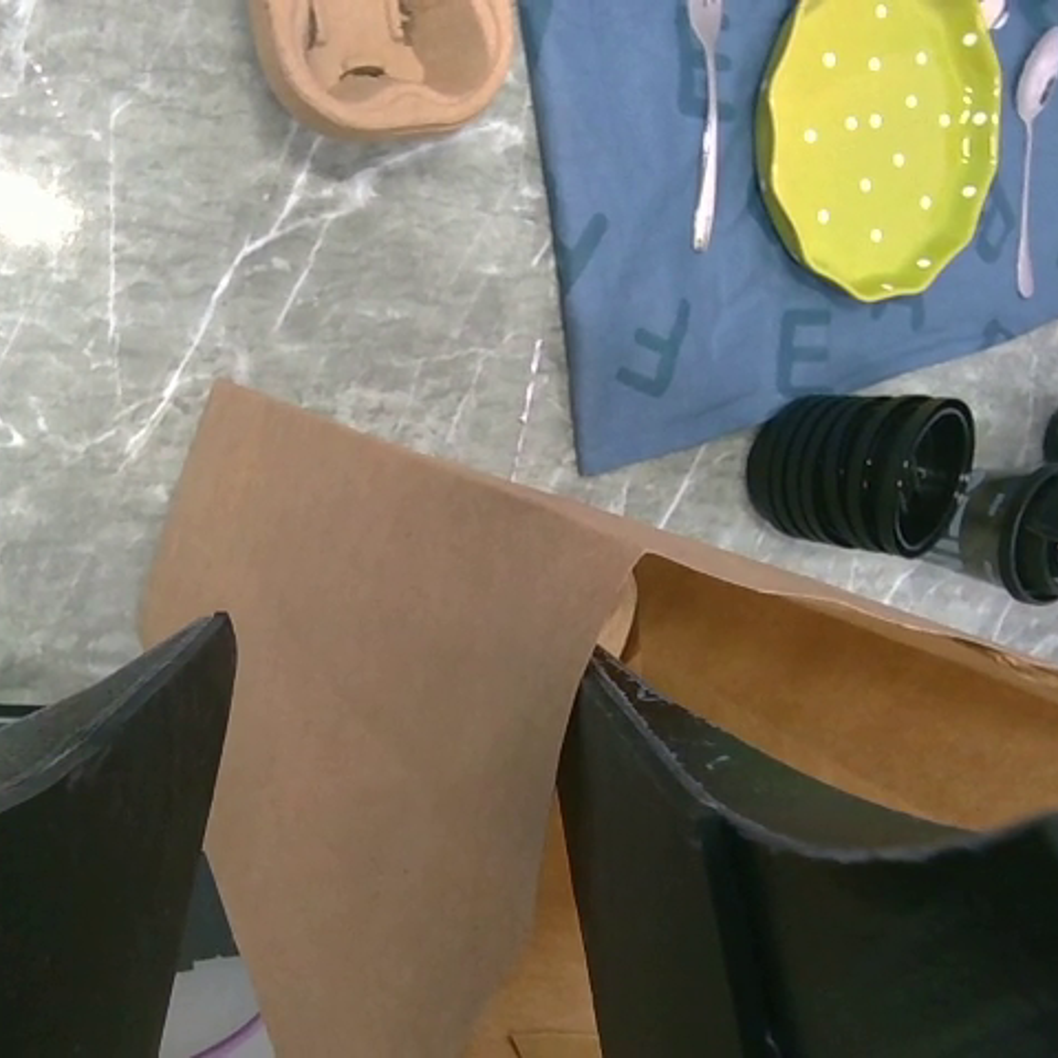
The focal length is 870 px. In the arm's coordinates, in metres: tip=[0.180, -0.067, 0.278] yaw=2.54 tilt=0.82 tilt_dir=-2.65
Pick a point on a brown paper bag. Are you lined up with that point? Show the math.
Brown paper bag: at (417, 600)
Where the gripper would land, going straight down: (147, 474)
Error right in the picture: about 0.014 m
Error up in the picture: about 0.001 m
Picture right, in the arm's axes = (cos(yaw), sin(yaw)) = (cos(2.54), sin(2.54)) = (-0.824, 0.566)
Picture up, in the arm's axes = (-sin(yaw), cos(yaw)) = (-0.566, -0.824)
Move = error right * picture right + error up * picture up = 0.014 * (-0.824, 0.566) + 0.001 * (-0.566, -0.824) = (-0.012, 0.007) m
Goal = tip + move = (0.180, -0.067) + (-0.012, 0.007) = (0.168, -0.060) m
Distance to move = sqrt((-0.012)^2 + 0.007^2) = 0.014 m
Lined up (within 0.02 m)? 0.014 < 0.02, so yes
